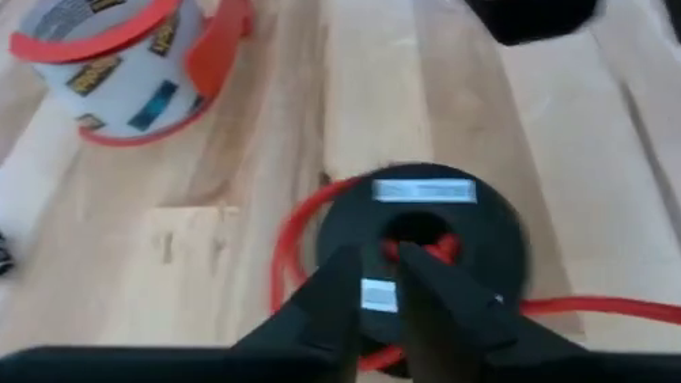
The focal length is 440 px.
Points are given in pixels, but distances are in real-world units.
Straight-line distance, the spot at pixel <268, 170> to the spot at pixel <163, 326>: 8 centimeters.
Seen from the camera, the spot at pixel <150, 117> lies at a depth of 21 centimeters.
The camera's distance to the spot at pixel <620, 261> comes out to 17 centimeters.
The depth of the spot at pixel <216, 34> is 22 centimeters.
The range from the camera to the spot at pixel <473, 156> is 20 centimeters.
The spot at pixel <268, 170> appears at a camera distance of 21 centimeters.
